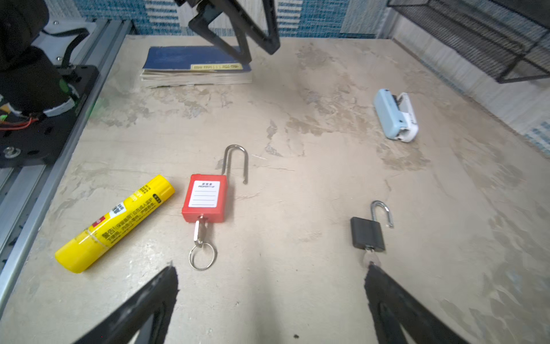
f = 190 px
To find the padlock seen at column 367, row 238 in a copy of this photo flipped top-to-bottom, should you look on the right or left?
right
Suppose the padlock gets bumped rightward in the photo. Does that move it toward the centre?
no
